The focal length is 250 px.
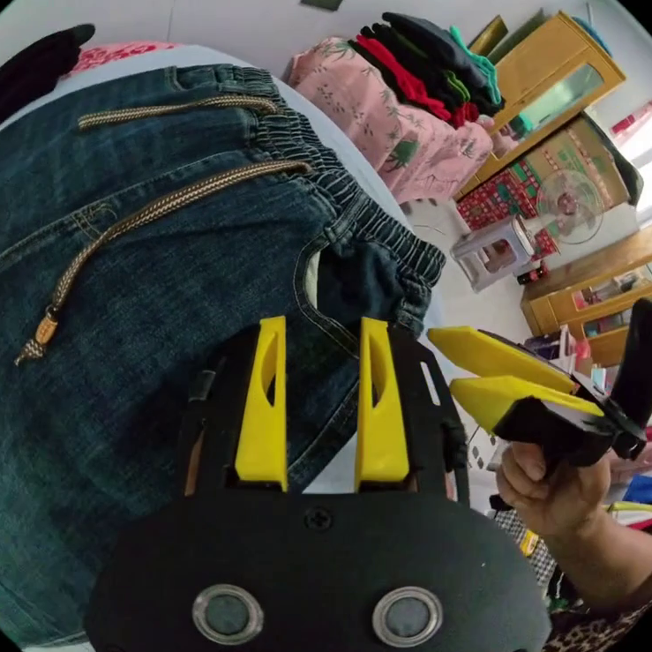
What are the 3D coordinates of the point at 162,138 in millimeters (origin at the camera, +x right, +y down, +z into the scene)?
(-124, -144, 132)

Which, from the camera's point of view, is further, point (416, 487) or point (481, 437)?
point (481, 437)

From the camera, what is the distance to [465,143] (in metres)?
0.861

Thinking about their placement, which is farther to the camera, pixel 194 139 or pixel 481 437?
pixel 481 437

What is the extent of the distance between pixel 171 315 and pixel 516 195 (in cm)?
210.4

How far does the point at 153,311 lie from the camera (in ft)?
0.400

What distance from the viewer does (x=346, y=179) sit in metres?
0.188

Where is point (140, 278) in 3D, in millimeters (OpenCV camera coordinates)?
(-110, -28, 121)

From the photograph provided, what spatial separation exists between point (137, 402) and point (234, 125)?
0.717 feet

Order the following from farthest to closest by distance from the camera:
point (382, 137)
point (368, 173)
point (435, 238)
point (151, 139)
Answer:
point (435, 238) > point (382, 137) > point (368, 173) > point (151, 139)

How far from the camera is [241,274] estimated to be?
0.470 ft

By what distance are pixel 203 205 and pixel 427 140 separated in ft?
2.775

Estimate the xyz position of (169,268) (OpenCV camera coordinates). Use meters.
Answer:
(-0.093, -0.034, 0.129)

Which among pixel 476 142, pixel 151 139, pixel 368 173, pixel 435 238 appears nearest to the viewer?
pixel 151 139

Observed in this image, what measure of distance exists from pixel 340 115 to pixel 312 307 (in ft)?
2.609

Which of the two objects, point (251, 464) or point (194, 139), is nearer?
point (251, 464)

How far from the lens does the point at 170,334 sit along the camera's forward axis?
12.3cm

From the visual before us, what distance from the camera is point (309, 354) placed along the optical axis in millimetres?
143

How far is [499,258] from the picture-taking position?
54.62 inches

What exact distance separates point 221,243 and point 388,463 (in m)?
0.146

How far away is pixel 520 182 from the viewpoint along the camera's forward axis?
1261mm

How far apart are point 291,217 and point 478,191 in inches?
81.78

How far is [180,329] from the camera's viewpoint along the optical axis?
12.6 centimetres
